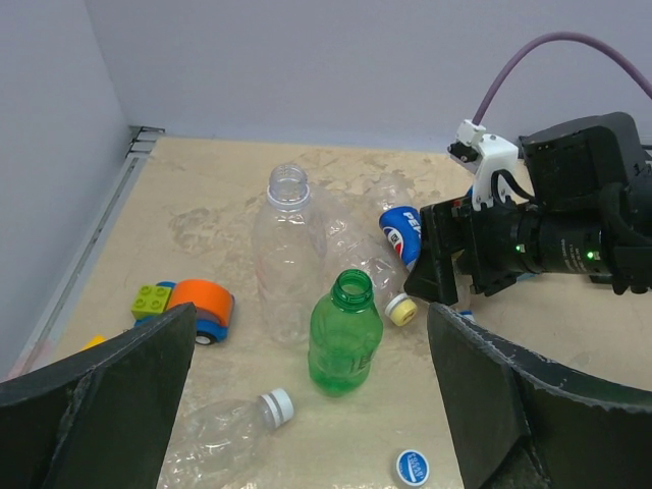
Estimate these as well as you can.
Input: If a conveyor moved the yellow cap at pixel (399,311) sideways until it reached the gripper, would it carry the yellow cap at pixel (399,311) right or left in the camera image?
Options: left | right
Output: left
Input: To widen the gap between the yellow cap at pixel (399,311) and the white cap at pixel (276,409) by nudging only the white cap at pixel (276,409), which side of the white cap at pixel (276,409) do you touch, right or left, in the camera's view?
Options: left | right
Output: right
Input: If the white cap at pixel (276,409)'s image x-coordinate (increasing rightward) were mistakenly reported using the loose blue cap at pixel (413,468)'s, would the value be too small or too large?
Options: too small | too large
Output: too large
